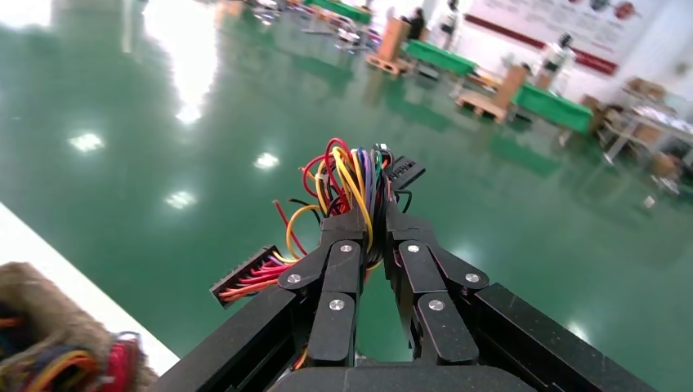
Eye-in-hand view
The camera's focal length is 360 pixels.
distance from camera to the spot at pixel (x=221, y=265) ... 6 feet.
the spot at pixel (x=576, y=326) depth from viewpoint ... 7 feet.
